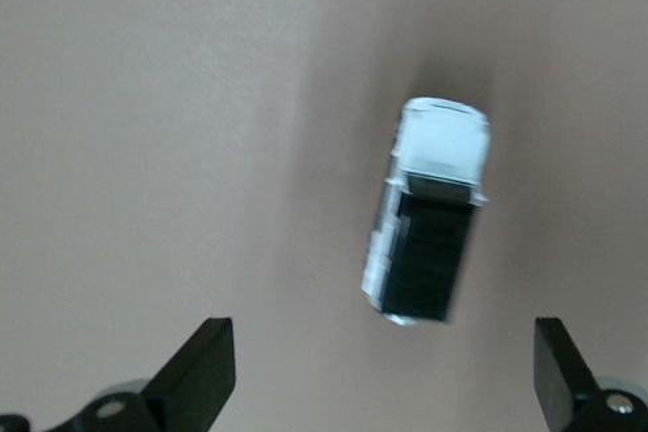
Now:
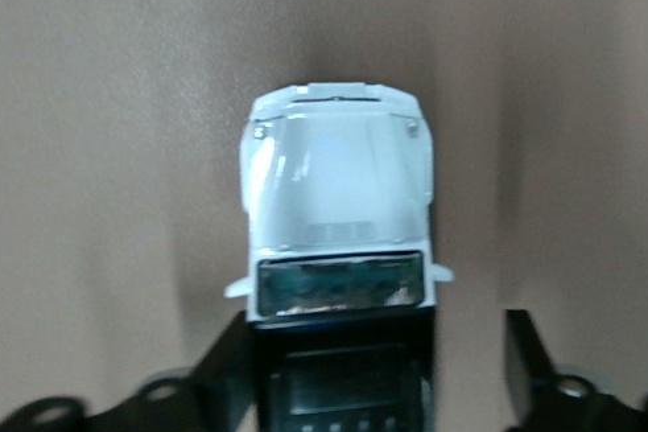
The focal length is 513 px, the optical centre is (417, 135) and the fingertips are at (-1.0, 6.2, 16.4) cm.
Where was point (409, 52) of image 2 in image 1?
[480, 91]
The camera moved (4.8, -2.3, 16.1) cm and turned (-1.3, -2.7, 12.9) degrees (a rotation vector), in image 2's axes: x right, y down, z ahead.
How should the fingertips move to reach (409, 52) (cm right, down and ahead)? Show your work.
In image 1: (480, 91)
Lens distortion: small
Corrected for the turn = (480, 91) rotated by (1.3, 2.7, -12.9) degrees = (492, 63)
Parallax in x = 492 − 409 = 83 px
Pixels from centre = 492 − 417 = 75 px
Depth = (focal length × move right − pixels from centre × move ahead) / parallax = (513 × 4.8 − 75 × 16.1) / 83 = (2462.4 − 1207.5) / 83 = 1254.9 / 83 = 15.1 cm
Right of the camera = (x − centre x) × depth / focal length = (409 − 417) × 15.1 / 513 = -0.2 cm
Down from the camera = (y − centre y) × depth / focal length = (52 − 135) × 15.1 / 513 = -2.4 cm
Offset = (right, down, depth) − fingertips = (-0.2, -2.4, 15.1) − (-1.0, 6.2, 16.4) = (0.8, -8.6, -1.3) cm
Would closing now pinch that exact spot? no
